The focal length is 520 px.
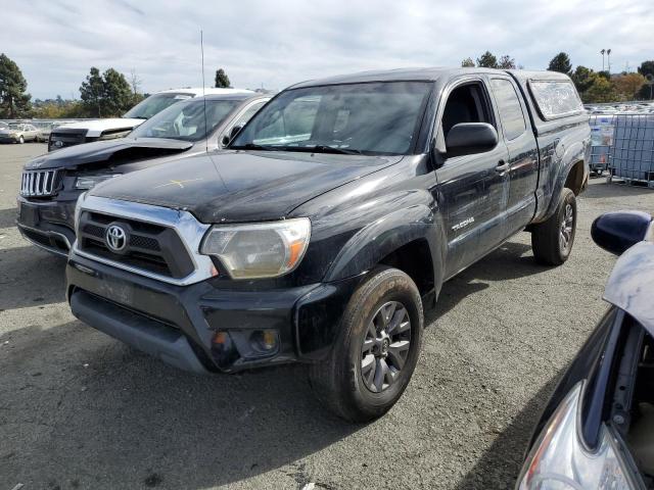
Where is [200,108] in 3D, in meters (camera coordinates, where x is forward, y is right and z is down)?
(6.30, -1.51, -1.64)

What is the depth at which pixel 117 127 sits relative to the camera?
25.9 ft

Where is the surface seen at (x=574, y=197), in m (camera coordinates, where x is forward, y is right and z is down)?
(5.56, 2.62, -0.50)

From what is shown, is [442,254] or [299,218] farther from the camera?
[442,254]

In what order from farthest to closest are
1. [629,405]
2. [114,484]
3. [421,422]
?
[421,422] > [114,484] > [629,405]

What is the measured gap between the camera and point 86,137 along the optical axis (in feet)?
25.2

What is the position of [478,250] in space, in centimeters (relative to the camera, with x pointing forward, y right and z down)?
(381, 110, 4)

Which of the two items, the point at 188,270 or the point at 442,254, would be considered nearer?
the point at 188,270

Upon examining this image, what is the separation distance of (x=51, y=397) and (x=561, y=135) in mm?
4798

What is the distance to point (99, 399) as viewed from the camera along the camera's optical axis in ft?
10.1

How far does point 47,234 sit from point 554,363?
4285mm

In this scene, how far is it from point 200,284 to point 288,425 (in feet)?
3.24

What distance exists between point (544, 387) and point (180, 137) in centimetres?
457

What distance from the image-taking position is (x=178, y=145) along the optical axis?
541 cm

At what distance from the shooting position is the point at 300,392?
3.15 m

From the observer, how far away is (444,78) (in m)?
3.62

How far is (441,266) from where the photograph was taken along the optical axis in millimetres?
3219

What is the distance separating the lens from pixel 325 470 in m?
2.48

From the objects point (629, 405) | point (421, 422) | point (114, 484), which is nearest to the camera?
point (629, 405)

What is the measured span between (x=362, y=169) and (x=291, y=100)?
156cm

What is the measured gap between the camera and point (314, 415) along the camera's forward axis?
9.57 feet

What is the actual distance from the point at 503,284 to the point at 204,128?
11.8 feet

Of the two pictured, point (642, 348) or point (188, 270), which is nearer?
point (642, 348)
